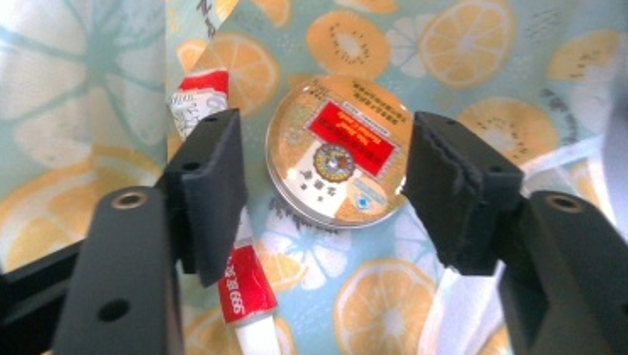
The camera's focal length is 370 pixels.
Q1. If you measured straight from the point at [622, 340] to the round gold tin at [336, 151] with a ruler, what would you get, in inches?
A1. Close to 4.6 inches.

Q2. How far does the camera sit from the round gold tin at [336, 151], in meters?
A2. Roughly 0.158 meters from the viewpoint.

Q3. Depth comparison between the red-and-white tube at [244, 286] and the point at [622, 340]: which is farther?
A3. That would be the red-and-white tube at [244, 286].

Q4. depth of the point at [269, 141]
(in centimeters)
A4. Maybe 15.7 centimeters.

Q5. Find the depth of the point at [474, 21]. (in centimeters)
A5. Approximately 20.1 centimeters.

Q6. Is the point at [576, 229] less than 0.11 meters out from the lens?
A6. Yes.

